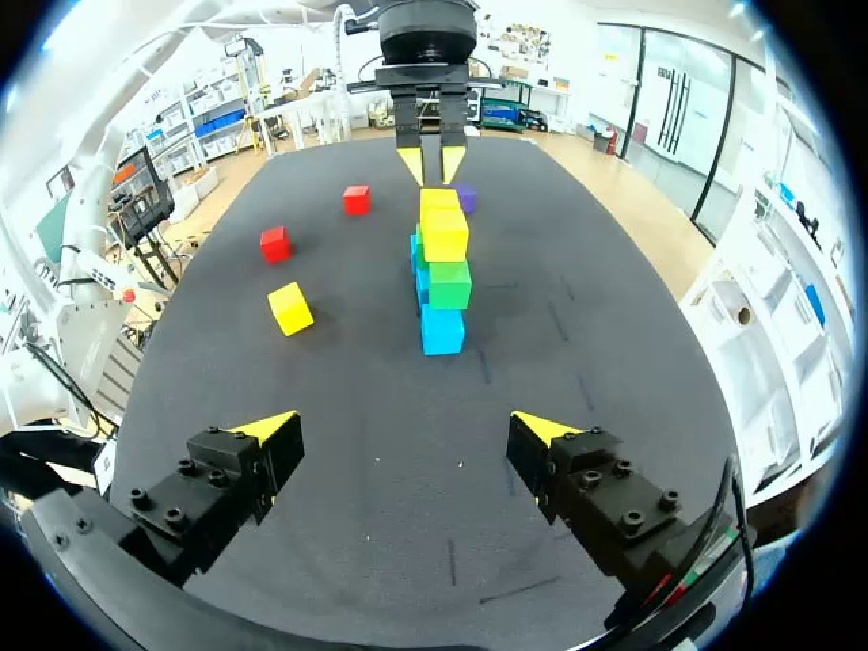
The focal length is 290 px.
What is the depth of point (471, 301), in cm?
26.6
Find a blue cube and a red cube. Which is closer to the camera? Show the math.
Blue cube: pixel (441, 324), depth ≈ 21.3 cm
Red cube: pixel (275, 244), depth ≈ 29.6 cm
Comparison: 21.3 < 29.6
Answer: blue cube
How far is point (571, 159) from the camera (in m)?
2.538
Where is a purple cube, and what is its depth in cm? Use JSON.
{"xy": [468, 195], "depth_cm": 34.5}
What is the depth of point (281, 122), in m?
2.598
